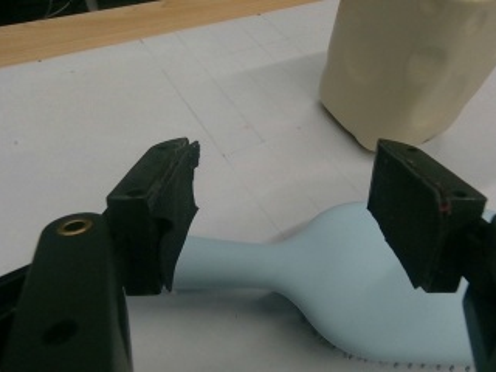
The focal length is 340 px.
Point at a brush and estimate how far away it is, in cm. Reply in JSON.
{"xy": [332, 267], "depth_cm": 14.1}
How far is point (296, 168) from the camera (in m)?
0.220
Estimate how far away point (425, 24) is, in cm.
15.9
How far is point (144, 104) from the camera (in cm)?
24.1
